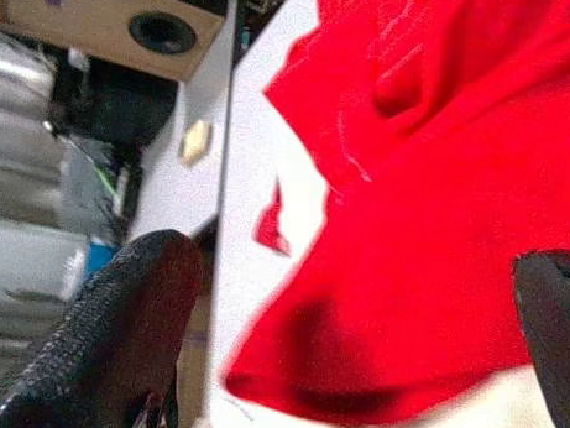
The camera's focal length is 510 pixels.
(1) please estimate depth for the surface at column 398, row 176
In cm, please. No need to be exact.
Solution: 17 centimetres.
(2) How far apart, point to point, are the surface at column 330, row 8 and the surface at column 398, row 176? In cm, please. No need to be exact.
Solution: 23 centimetres.
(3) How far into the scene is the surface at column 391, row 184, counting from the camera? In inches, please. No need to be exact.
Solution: 7 inches.
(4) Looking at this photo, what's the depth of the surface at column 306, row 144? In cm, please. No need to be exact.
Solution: 28 centimetres.
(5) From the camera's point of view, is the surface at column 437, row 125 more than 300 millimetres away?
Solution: Nope.
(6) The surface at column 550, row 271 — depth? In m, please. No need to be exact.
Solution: 0.08 metres.
